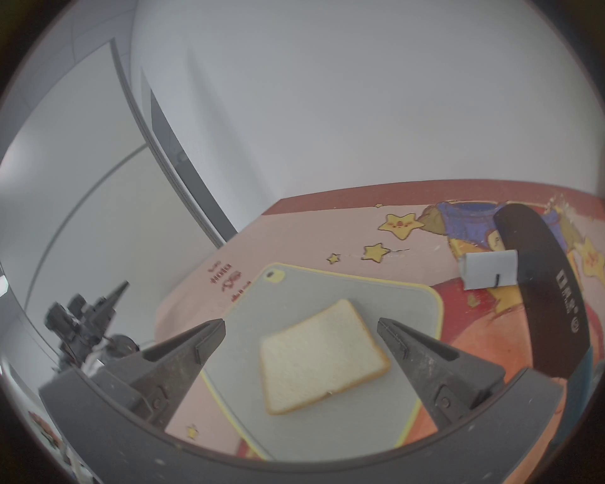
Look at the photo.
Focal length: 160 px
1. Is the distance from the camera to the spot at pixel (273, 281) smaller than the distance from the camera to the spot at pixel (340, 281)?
no
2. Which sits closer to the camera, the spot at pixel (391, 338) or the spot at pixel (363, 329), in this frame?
the spot at pixel (391, 338)
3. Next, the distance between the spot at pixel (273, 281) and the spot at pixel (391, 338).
around 19.9 centimetres
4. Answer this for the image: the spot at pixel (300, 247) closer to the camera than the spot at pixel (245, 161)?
yes
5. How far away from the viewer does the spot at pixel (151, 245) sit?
around 39.4 centimetres
